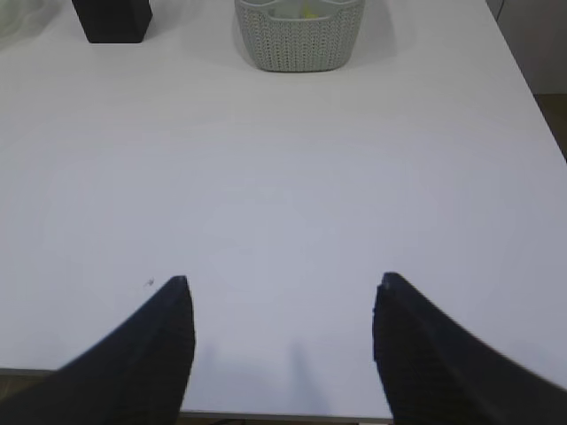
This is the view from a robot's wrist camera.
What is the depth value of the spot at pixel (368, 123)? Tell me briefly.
I'd estimate 0.477 metres.
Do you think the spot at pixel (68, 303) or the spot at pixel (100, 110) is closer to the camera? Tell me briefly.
Should be the spot at pixel (68, 303).
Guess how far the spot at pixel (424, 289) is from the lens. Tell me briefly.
Its depth is about 0.356 metres.
